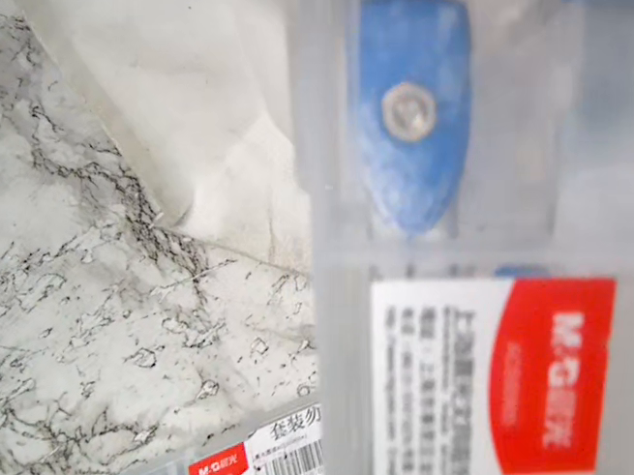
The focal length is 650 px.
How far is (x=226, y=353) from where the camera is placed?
0.330 metres

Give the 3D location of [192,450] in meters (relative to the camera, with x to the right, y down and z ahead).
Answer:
(-0.049, 0.084, 0.290)

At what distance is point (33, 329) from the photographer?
0.370 m

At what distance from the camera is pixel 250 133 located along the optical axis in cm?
32.2

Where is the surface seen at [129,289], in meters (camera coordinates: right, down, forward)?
(-0.091, 0.025, 0.367)

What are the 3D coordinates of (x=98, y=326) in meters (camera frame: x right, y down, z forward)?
(-0.104, 0.042, 0.359)

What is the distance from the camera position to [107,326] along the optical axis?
35.8 cm

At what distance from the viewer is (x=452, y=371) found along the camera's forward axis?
0.075 meters

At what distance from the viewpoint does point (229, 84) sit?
299mm

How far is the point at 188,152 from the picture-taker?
0.339m

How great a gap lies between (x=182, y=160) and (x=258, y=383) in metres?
0.109

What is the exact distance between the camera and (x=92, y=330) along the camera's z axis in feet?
1.179

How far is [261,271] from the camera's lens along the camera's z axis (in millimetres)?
350
